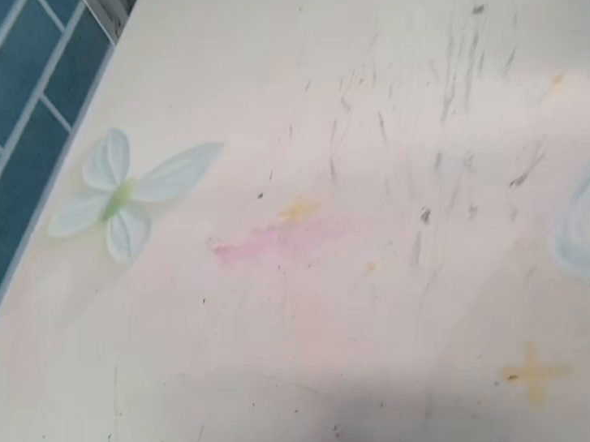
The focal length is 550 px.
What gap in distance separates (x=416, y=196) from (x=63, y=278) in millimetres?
205

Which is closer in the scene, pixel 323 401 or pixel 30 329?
pixel 323 401

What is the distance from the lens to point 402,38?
0.334 metres

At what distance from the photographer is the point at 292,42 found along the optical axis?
37.4 cm

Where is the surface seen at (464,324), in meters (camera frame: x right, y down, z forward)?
(0.069, 0.040, 0.213)

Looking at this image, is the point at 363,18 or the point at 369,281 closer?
the point at 369,281

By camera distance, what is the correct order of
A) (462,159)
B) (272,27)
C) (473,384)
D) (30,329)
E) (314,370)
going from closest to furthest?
(473,384) → (314,370) → (462,159) → (30,329) → (272,27)

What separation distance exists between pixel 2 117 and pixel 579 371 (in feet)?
1.400

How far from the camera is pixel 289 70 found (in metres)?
0.358

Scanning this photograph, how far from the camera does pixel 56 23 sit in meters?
0.499

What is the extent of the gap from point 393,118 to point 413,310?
0.112 metres

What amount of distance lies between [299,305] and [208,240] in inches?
2.86

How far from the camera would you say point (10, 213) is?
429mm

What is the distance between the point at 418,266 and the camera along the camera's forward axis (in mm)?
237

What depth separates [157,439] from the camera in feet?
0.771

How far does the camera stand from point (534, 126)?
0.258 meters

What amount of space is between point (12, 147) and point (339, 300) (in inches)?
12.55

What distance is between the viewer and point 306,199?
0.287 m

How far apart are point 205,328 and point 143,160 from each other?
0.454 ft

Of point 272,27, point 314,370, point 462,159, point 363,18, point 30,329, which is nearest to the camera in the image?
point 314,370

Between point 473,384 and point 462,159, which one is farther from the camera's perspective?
point 462,159

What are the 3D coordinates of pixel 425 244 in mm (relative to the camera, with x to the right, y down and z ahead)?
(59, 12, 242)

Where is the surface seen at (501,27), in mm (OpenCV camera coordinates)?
(114, -96, 306)
